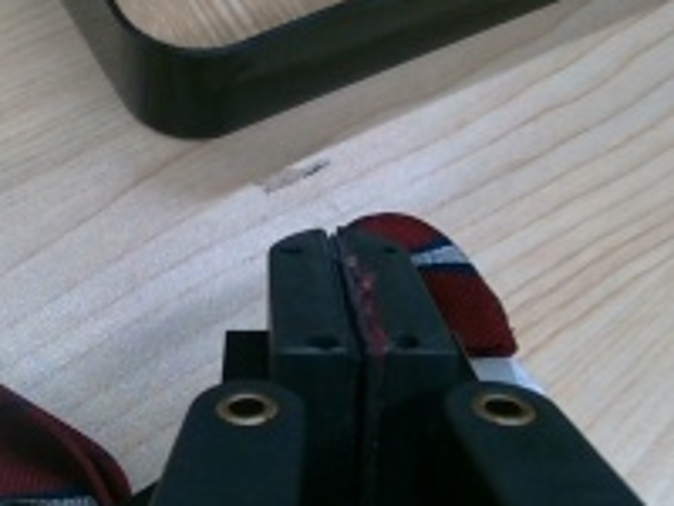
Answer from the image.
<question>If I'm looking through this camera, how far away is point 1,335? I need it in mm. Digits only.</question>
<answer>140</answer>
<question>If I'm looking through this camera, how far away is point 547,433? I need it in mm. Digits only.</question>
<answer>70</answer>
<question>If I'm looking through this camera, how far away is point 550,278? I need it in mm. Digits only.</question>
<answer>173</answer>
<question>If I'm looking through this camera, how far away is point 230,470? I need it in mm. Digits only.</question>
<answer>63</answer>
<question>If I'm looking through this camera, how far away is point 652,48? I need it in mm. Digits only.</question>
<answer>215</answer>
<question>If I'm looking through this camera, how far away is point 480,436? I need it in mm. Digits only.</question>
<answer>69</answer>
